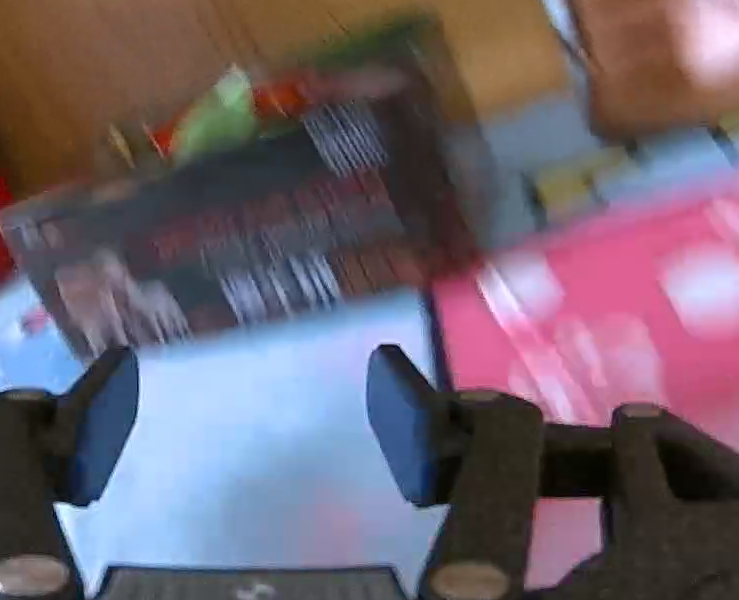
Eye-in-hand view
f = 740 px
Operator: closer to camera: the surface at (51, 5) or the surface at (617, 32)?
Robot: The surface at (617, 32) is closer.
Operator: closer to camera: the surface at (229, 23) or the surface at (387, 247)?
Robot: The surface at (387, 247) is closer.
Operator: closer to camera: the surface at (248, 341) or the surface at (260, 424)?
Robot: The surface at (260, 424) is closer.
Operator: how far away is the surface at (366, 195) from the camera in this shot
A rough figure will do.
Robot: 28 centimetres from the camera.
